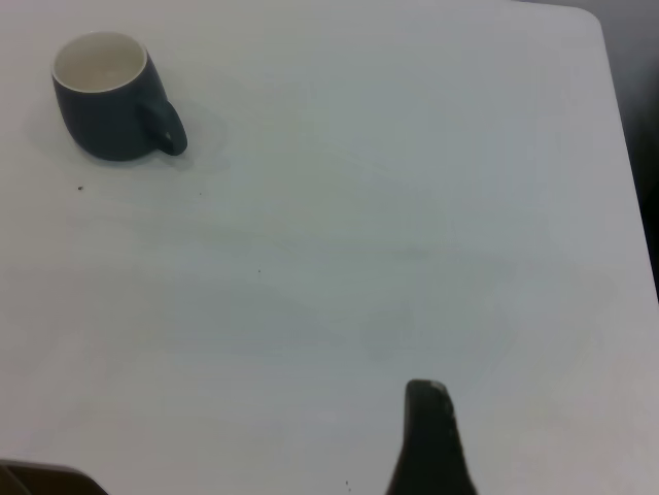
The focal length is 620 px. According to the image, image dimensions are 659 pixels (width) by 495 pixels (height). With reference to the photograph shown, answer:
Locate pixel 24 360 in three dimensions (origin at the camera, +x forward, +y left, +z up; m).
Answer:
(0.495, 0.234, -0.084)

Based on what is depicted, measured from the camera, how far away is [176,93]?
0.650m

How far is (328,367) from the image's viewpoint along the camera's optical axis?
498 millimetres

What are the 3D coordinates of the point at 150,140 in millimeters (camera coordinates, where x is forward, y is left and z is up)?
(584, 160, 104)

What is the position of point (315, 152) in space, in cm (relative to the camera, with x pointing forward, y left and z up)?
(61.4, 0.8, 9.9)

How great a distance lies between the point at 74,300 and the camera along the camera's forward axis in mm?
523

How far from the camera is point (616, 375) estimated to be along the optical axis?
501 mm

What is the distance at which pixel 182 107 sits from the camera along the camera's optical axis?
0.640 m

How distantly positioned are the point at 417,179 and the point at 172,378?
28.8cm

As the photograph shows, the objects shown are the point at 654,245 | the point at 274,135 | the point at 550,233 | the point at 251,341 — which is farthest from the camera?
the point at 654,245

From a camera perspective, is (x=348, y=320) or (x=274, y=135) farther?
(x=274, y=135)

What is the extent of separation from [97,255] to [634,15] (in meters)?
0.728

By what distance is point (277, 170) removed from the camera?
0.600 m

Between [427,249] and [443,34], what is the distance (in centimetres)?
28.6

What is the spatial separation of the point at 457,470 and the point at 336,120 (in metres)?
0.568

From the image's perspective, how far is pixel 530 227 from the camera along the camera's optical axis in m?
0.573

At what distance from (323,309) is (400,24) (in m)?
0.370

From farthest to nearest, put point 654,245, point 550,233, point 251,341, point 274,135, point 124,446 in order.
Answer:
1. point 654,245
2. point 274,135
3. point 550,233
4. point 251,341
5. point 124,446

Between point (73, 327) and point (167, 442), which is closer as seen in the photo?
point (167, 442)

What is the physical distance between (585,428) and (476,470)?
0.303 ft

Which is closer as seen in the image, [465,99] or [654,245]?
[465,99]

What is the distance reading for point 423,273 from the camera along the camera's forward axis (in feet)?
1.789

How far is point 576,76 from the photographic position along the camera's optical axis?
0.677m
